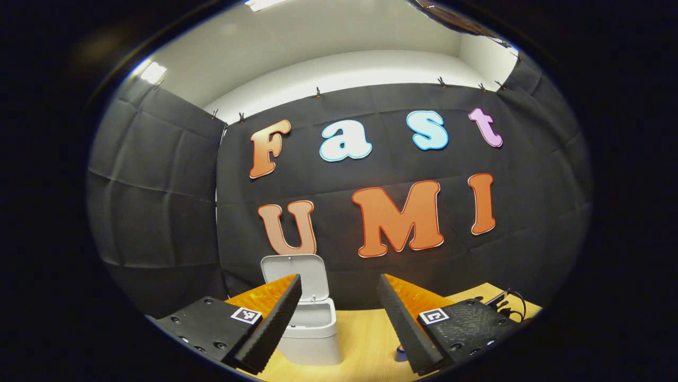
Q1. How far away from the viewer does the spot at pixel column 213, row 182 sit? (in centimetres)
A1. 88.1

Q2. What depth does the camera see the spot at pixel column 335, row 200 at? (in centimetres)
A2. 75.2

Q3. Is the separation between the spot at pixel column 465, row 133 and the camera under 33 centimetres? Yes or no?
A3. No

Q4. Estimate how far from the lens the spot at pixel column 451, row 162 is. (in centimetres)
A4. 66.8

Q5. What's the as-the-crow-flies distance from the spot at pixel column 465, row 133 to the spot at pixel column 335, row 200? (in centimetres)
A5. 80.8

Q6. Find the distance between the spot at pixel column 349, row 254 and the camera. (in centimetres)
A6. 71.8

